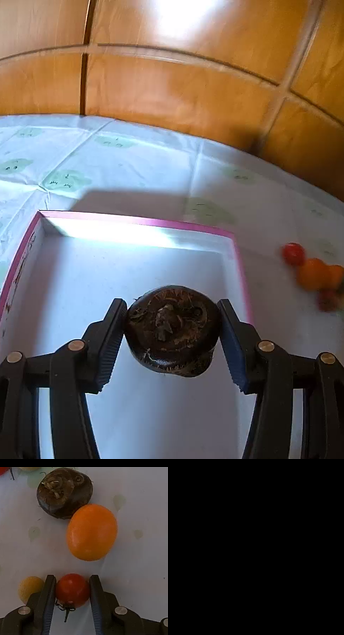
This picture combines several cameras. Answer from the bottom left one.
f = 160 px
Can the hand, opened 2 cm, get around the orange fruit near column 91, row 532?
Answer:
No.
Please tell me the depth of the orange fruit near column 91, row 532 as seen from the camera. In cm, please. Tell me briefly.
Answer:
I'd estimate 10.1 cm.
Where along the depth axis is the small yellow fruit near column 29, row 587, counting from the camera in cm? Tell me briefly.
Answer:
Depth: 11.6 cm.
